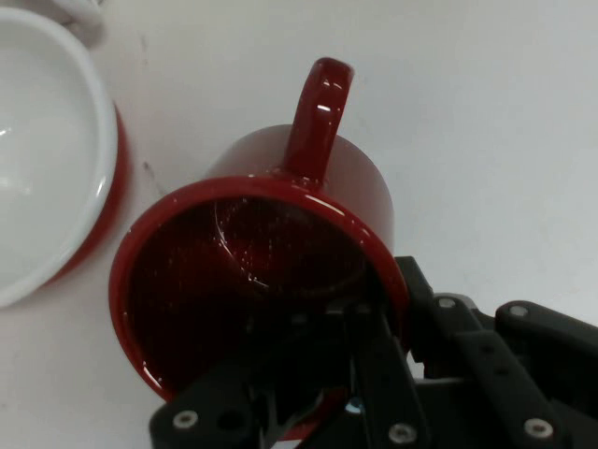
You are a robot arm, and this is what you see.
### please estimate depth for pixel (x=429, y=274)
26.0 cm.

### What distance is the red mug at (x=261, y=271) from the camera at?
23.8 cm.

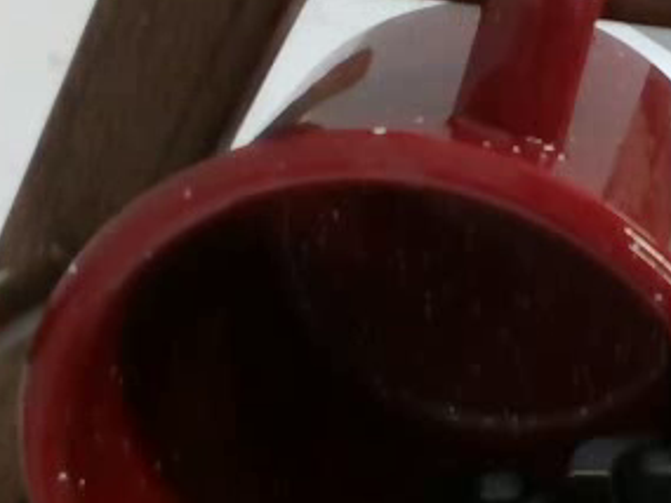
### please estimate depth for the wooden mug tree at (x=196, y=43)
18.6 cm.

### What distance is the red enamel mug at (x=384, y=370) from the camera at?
23.8 cm.

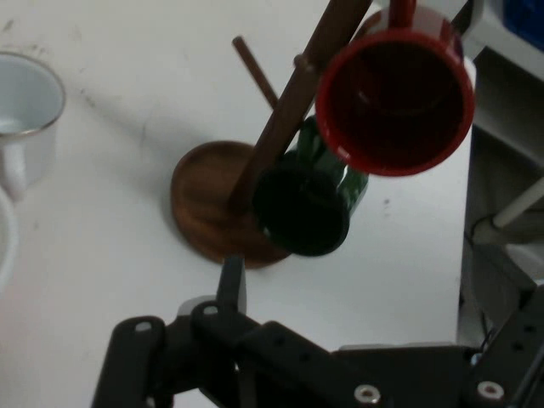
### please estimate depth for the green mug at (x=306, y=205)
42.6 cm.

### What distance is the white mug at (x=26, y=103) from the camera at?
42.5 cm.

